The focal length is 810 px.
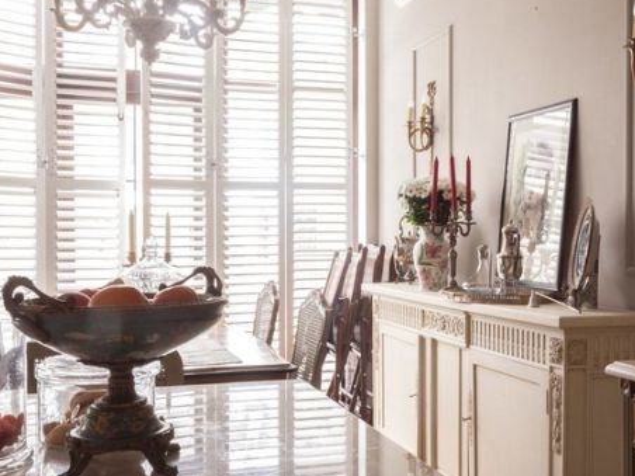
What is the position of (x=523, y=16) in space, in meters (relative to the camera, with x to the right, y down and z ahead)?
(0.88, -0.95, 3.40)

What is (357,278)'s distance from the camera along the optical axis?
4805mm

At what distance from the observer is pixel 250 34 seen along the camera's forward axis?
5282 mm

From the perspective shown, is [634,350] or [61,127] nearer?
[634,350]

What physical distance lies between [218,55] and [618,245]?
3.20m

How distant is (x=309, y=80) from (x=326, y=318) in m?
2.31

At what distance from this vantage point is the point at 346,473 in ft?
3.90

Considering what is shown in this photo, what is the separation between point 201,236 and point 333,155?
102cm

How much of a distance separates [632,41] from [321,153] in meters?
3.06

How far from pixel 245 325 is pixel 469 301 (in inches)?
96.6

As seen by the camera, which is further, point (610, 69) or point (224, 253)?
point (224, 253)

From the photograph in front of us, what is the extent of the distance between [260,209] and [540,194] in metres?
2.46

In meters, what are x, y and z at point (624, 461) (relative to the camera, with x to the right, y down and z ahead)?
(0.74, 0.54, 1.89)

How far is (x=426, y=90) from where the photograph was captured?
451 cm

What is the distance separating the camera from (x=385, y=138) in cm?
530

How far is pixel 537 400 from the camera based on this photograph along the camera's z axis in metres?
2.66

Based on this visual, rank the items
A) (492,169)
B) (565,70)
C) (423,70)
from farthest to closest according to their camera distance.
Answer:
(423,70) > (492,169) > (565,70)

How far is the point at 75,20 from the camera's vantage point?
16.7ft

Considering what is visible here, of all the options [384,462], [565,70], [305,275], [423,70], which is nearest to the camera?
[384,462]

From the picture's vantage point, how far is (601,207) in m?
2.84

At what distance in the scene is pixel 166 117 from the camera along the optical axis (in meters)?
5.14

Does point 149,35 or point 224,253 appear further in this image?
point 224,253

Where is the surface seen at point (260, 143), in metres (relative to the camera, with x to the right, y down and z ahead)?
(-0.36, -0.61, 5.29)
